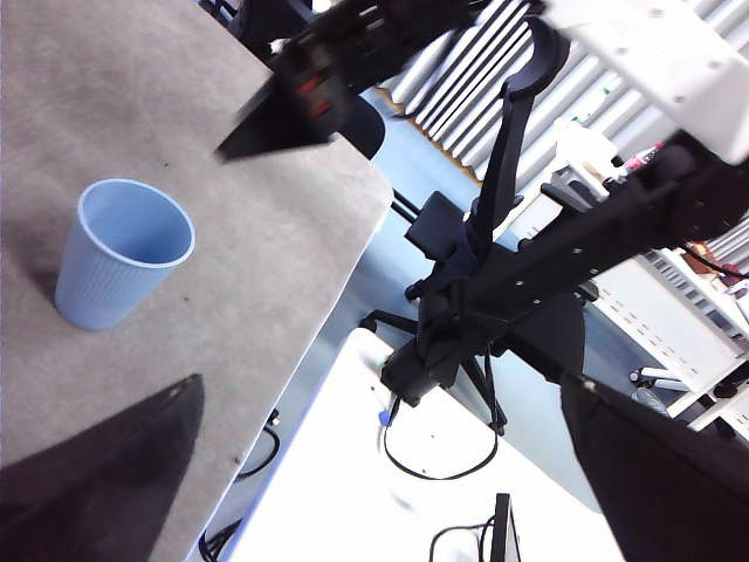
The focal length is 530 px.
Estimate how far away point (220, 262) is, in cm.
57.2
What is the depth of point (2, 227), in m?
0.443
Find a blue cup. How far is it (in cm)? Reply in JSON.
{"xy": [131, 234], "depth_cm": 43.8}
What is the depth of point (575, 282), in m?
0.496
